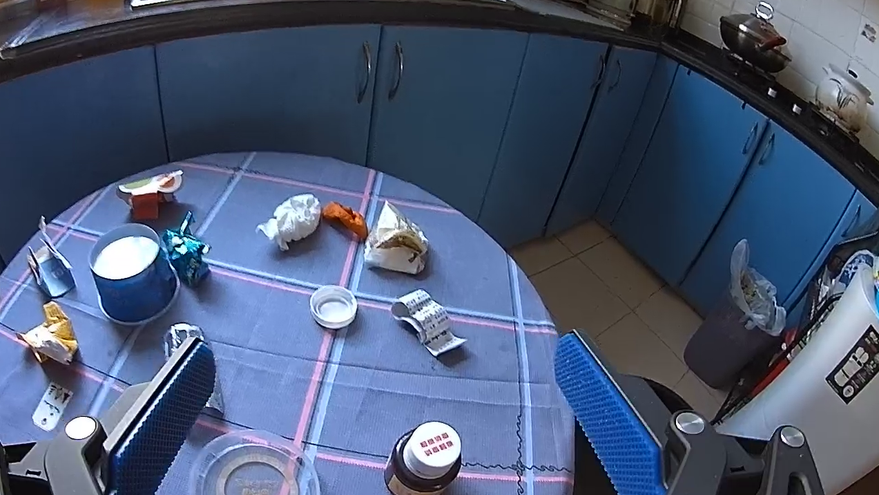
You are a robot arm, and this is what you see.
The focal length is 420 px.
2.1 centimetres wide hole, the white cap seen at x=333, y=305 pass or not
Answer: nope
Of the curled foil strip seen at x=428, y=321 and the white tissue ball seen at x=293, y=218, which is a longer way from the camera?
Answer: The white tissue ball, it's more distant.
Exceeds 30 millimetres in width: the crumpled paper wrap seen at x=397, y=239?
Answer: yep
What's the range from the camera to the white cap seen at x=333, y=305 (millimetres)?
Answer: I'd say 372 millimetres.
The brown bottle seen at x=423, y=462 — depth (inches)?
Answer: Looks like 8 inches.
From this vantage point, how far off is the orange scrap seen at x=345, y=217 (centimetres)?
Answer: Estimated at 44 centimetres.
